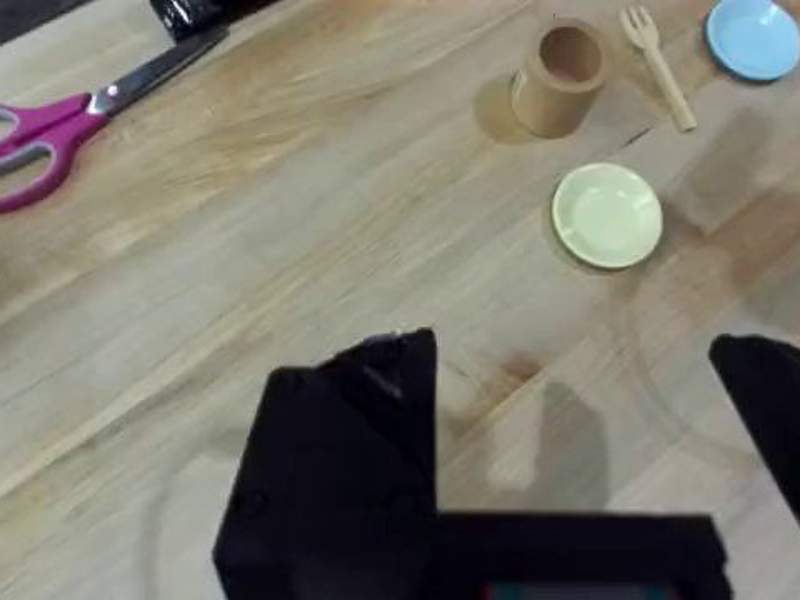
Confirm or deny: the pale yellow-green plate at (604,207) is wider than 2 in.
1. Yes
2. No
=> 1
